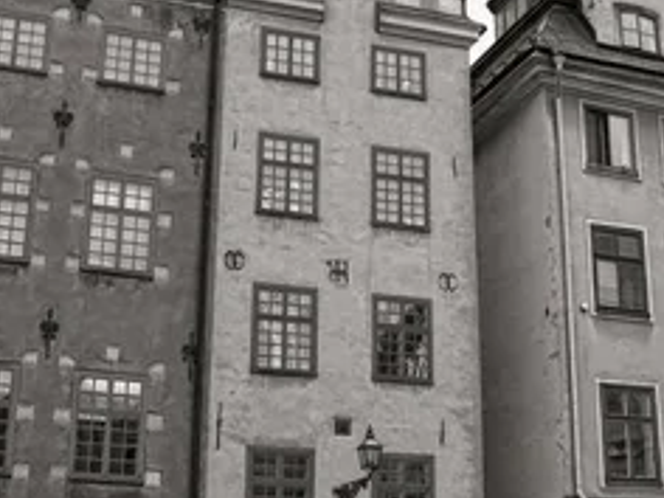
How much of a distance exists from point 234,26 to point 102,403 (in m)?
8.58

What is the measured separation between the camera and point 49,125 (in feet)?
75.2

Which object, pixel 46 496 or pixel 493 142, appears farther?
pixel 493 142

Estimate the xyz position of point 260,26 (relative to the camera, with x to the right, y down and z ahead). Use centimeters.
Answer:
(-155, -479, 2518)

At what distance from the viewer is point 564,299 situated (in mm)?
25342

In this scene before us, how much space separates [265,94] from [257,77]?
1.31 feet

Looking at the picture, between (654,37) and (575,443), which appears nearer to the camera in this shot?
(575,443)

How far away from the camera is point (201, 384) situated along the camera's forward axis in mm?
22580

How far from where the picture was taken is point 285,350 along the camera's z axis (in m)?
23.2

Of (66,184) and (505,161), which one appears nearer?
(66,184)

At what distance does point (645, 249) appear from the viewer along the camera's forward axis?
87.7 ft

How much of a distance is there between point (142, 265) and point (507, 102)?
10.3 meters

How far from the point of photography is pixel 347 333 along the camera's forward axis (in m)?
23.8

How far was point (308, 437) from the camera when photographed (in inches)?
897

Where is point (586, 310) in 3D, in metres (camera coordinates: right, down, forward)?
(5.57, 1.36, 25.45)

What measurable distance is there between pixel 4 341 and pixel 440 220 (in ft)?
31.4

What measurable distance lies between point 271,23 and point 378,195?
4391 mm

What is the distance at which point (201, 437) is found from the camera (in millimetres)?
22190

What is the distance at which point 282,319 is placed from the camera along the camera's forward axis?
2342 cm

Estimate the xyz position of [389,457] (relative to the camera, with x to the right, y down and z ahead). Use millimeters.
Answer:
(1156, 4184, 23315)

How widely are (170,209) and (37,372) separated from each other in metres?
4.21
